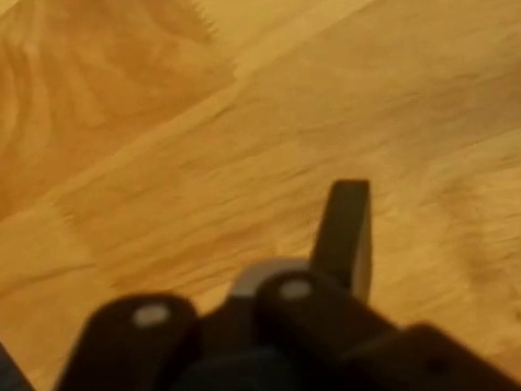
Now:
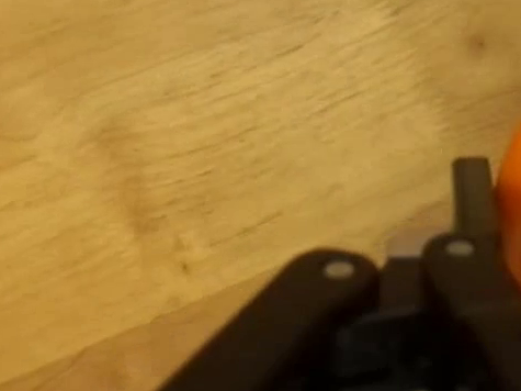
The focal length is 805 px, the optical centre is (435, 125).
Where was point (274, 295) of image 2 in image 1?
on the gripper
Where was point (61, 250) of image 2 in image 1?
[405, 293]
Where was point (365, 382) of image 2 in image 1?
on the gripper
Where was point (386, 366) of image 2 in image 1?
on the gripper
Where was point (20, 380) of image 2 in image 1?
out of view
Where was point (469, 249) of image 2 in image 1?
on the gripper
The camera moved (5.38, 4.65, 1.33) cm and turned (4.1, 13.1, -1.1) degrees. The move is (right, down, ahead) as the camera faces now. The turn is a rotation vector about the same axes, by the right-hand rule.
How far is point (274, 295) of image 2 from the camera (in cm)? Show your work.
Same point in image 1: it moves with the camera, so can't triangulate
Depth by eye ≈ 11.2 cm
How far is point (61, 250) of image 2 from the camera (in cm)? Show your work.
Same point in image 1: (405, 293)
Lens distortion: small
Corrected for the turn = (405, 293) rotated by (-4.1, -13.1, 1.1) degrees = (209, 359)
Shift in x = 209 − 61 = 148 px
Pixels from centre = 209 − 435 = -226 px
Depth = (focal length × move right − pixels from centre × move ahead) ÷ shift = (805 × 5.38 − (-226) × 1.33) ÷ 148 = (4330.9 − (-300.58)) ÷ 148 = 4631.48 ÷ 148 = 31.3 cm
